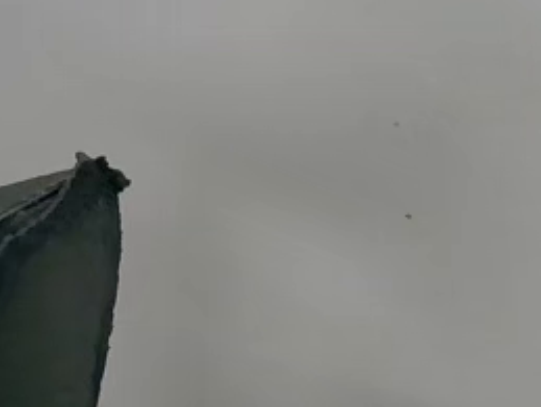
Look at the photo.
Which one is closer up, the spot at pixel column 383, row 117 or the spot at pixel column 49, row 190? Answer: the spot at pixel column 49, row 190
Which one is closer up, the spot at pixel column 95, row 364 or the spot at pixel column 389, row 132? Answer: the spot at pixel column 95, row 364
Which one is closer up, the spot at pixel column 88, row 343 or the spot at pixel column 397, row 357? Answer: the spot at pixel column 88, row 343
Please tell me the depth of the spot at pixel column 416, row 282 as seen from the camera. Answer: 5.6 in
I'd like to know the distance between the spot at pixel column 416, row 282 and the spot at pixel column 389, row 132. Answer: 1.4 in
In the actual world, the spot at pixel column 88, row 343 is how far from the spot at pixel column 95, row 364? Answer: 0.1 in
How far apart, point to point, are the spot at pixel column 397, row 357 and the spot at pixel column 49, row 190? Answer: 2.8 in
